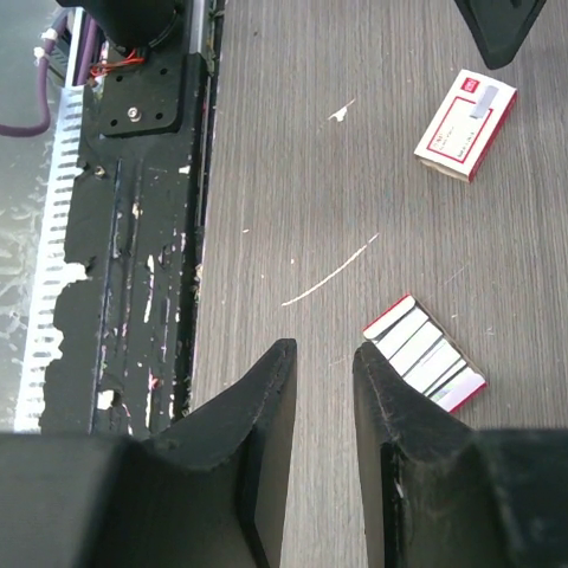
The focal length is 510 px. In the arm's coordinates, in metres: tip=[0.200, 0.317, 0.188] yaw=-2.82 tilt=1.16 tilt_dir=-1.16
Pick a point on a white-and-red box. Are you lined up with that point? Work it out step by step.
White-and-red box: pixel (479, 101)
Where the gripper would land if lowered vertically: (382, 395)
Error right in the image ≈ 0.071 m
Error up in the image ≈ 0.185 m
Image right, in the arm's axes = (cos(yaw), sin(yaw)) = (cos(-2.82), sin(-2.82)) = (-0.949, -0.316)
Image up, in the arm's axes = (-sin(yaw), cos(yaw)) = (0.316, -0.949)
Move = error right × image right + error up × image up = 0.071 × (-0.949, -0.316) + 0.185 × (0.316, -0.949) = (-0.009, -0.198) m
Goal = tip + move = (0.200, 0.317) + (-0.009, -0.198) = (0.191, 0.119) m
Distance to move = √((-0.009)² + (-0.198)²) = 0.198 m
Lined up (within 0.02 m)? 0.198 ≥ 0.02, so no
